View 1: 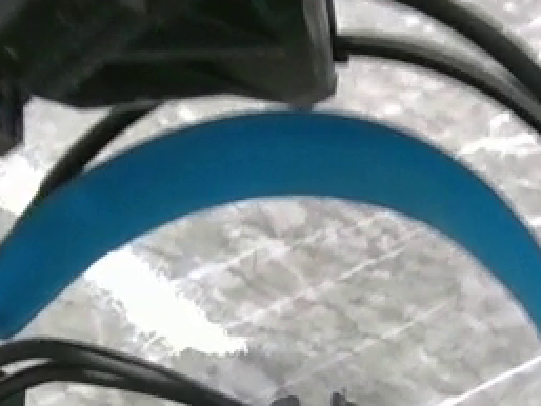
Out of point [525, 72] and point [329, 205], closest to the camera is point [525, 72].
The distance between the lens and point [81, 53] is 5.8 in.
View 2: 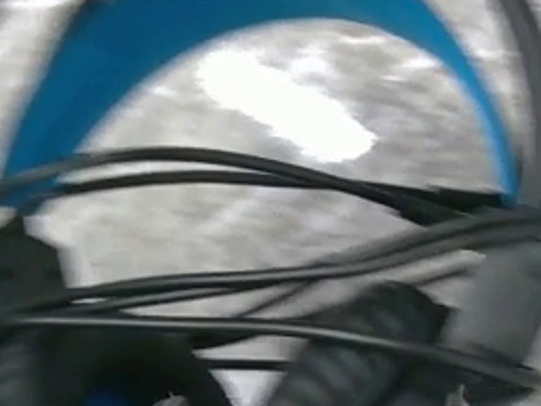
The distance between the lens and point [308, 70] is 15.4 in.
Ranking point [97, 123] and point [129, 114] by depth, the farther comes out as point [129, 114].
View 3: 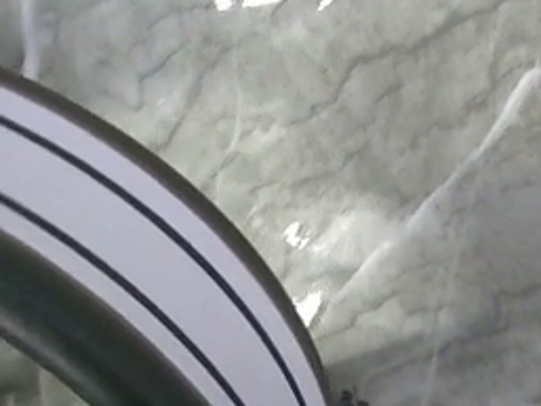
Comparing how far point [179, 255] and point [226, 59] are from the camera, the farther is point [226, 59].
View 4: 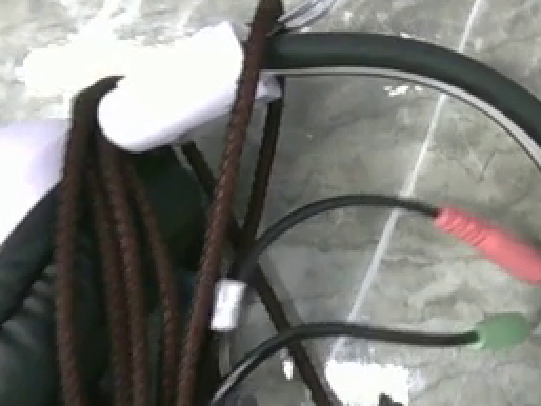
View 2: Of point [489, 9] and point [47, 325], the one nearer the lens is point [47, 325].
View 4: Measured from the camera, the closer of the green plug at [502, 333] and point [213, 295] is point [213, 295].
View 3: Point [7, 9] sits 5.8 in from the camera.
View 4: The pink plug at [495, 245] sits 8.4 in from the camera.
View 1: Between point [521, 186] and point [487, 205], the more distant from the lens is point [521, 186].
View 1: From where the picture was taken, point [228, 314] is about 14.8 in away.
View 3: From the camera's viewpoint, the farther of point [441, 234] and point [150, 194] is point [441, 234].
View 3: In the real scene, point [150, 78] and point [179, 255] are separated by 2.3 in, point to point.
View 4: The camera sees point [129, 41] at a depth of 10.0 in.
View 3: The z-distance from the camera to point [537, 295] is 5.2 in.
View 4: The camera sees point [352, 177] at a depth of 9.2 in.
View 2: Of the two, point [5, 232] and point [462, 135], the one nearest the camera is point [5, 232].
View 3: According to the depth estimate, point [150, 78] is 5.7 in from the camera.
